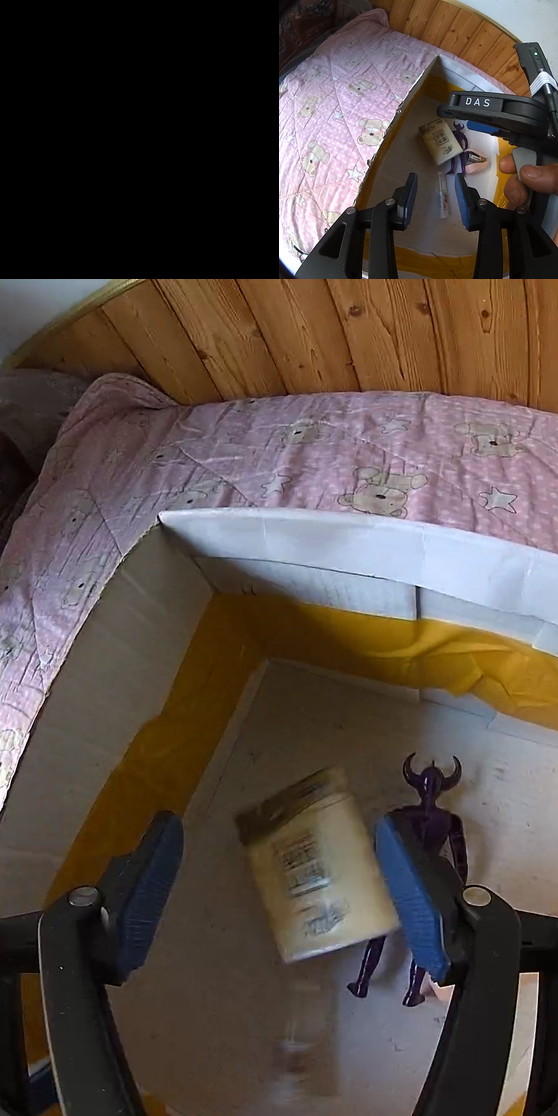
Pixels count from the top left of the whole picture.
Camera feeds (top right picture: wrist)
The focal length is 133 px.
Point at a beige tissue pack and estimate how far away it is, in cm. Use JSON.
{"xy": [440, 143], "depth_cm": 22.9}
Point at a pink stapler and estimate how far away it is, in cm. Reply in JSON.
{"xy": [476, 162], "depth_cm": 25.5}
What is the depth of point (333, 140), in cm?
18.5
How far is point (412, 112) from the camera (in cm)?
26.8
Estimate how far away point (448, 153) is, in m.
0.225
